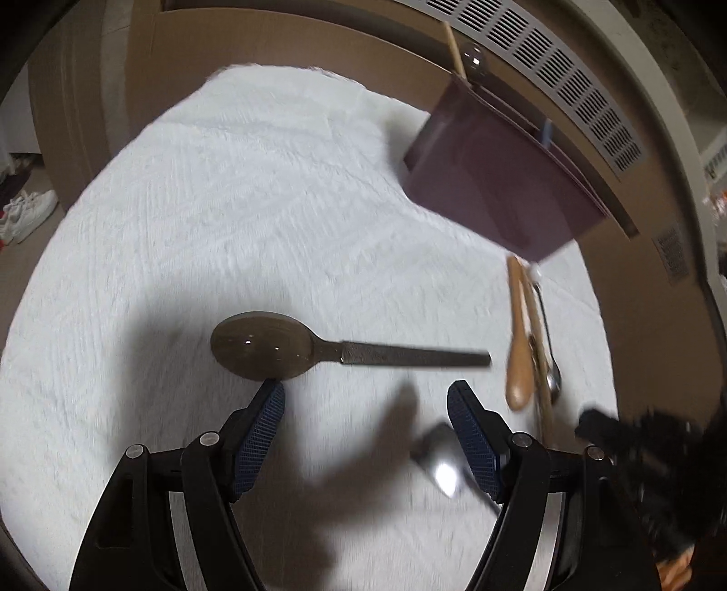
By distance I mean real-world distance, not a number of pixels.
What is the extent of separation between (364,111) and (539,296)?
0.270 meters

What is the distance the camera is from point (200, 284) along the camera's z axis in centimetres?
12.4

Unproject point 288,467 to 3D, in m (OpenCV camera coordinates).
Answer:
(-0.034, 0.070, 0.106)

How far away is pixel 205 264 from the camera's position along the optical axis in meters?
0.129

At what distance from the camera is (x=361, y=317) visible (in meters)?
0.153

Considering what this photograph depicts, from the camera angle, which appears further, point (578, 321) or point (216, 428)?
point (578, 321)

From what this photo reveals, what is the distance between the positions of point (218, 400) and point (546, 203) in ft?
0.873

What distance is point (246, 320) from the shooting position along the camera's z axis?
0.116 m

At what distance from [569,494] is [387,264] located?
0.156m

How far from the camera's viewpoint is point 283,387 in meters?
0.116

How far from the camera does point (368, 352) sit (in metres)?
0.145

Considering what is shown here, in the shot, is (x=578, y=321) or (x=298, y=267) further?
(x=578, y=321)

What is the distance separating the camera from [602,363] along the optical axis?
26.6 cm

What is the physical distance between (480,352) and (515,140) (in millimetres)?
149

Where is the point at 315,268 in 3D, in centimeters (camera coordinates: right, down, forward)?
(-2.8, -2.2, 15.4)

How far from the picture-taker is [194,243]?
130 millimetres

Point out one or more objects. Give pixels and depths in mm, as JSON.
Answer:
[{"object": "large dark spoon", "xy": [273, 348], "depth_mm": 115}]

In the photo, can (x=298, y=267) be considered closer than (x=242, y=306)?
No
